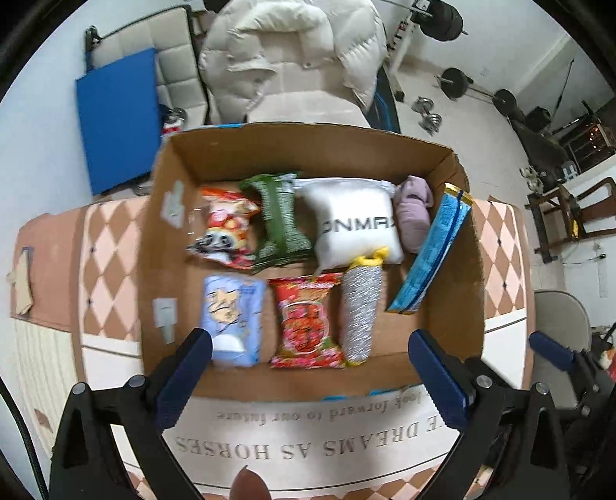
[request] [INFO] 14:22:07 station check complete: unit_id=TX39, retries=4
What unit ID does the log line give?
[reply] TX39
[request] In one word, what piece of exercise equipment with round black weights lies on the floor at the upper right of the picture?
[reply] Barbell
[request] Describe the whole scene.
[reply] An open cardboard box holding several colourful packets and small soft-looking items sits on a surface with a diamond pattern and printed lettering. Black gripper fingers with blue pads reach in from the bottom of the view. Behind the box are a pale puffy jacket, a blue board and some weights on the floor.
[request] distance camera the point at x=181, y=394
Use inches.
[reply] around 2.9 in
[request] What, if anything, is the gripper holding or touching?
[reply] The gripper is not holding anything; its fingers are open.
